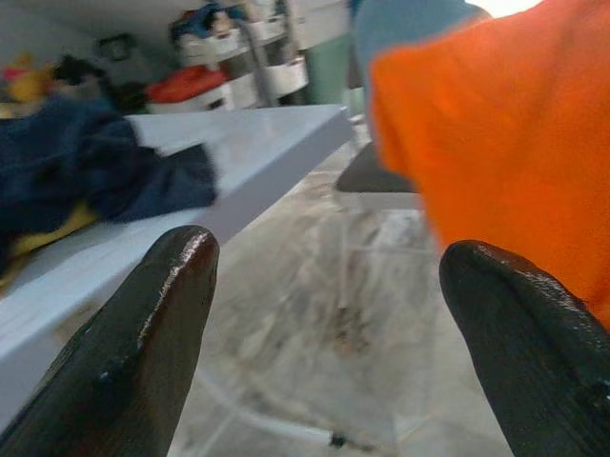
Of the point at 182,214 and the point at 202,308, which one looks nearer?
the point at 202,308

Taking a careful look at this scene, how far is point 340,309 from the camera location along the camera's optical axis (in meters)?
1.148

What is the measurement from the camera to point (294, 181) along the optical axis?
0.424 meters

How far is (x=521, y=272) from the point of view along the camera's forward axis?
0.249 ft

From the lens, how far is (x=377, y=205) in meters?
0.894

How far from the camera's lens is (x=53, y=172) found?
1.040 feet

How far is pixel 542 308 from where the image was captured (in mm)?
66

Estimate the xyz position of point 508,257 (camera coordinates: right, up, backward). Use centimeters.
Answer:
(4.3, -0.6, -8.3)

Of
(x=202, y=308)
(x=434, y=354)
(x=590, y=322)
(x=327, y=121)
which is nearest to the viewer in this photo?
(x=590, y=322)

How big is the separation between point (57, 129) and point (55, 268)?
0.423 feet

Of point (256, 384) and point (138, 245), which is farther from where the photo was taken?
point (256, 384)

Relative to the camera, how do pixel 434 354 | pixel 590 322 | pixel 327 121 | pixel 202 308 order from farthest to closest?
pixel 434 354
pixel 327 121
pixel 202 308
pixel 590 322

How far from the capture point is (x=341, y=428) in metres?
0.859

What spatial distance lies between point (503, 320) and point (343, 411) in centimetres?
91.1

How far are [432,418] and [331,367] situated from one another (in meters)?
0.264

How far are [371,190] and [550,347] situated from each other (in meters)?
0.836

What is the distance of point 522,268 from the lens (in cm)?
7.7

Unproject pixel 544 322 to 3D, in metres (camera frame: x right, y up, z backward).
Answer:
(0.040, -0.016, -0.065)

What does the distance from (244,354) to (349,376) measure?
0.973 feet

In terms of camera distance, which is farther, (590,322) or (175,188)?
(175,188)

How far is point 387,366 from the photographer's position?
3.174ft

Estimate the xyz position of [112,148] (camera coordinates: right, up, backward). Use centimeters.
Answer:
(-17.3, 7.1, -34.0)

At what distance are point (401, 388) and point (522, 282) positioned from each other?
93.6 centimetres
